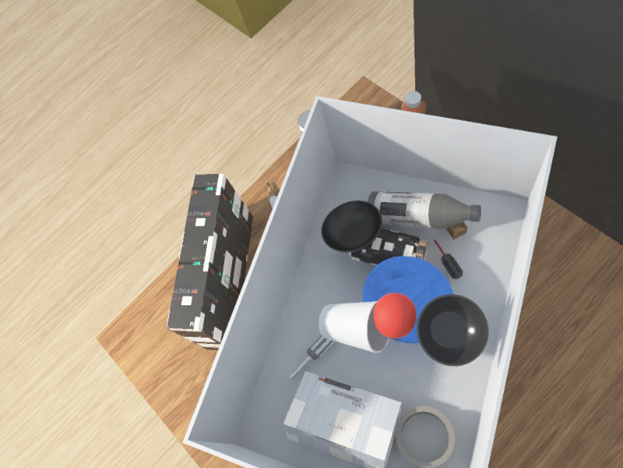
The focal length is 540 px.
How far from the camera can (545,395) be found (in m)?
0.90

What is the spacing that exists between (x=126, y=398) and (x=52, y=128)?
134.0 cm

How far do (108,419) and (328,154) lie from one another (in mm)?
1412

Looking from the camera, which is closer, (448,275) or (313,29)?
(448,275)

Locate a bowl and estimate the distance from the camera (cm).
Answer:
[452,330], 82.8 cm

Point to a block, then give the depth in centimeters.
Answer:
[457,230], 100.8 centimeters

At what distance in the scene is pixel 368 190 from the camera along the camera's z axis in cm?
110.6

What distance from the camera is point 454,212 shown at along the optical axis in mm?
955

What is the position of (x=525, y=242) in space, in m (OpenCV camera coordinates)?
(0.343, 0.014, 0.869)

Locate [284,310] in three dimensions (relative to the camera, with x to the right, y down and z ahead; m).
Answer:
(-0.052, 0.146, 1.042)

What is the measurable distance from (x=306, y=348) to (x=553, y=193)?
78.6 centimetres

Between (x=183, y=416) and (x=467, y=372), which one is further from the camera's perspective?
(x=183, y=416)

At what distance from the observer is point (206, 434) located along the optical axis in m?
0.83

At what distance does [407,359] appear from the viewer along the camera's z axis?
963mm

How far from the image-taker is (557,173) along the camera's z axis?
1.29 meters

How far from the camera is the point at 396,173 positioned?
43.61 inches

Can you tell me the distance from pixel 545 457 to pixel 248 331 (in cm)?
51.9

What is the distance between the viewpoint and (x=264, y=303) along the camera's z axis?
934 millimetres

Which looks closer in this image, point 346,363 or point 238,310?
point 238,310
